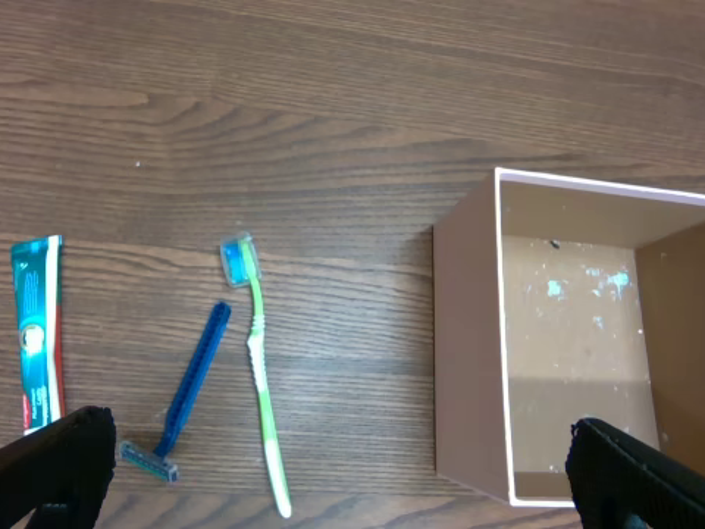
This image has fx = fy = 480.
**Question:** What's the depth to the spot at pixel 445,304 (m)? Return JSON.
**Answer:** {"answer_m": 0.339}

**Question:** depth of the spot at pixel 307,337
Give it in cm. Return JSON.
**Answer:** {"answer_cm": 33.7}

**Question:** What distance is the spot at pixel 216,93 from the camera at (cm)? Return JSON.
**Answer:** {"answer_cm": 37.3}

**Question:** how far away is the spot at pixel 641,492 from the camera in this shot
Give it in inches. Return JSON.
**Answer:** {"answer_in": 2.9}

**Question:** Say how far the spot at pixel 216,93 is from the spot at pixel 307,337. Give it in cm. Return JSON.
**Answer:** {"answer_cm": 20.4}

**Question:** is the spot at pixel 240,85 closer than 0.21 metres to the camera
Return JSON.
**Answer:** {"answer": false}

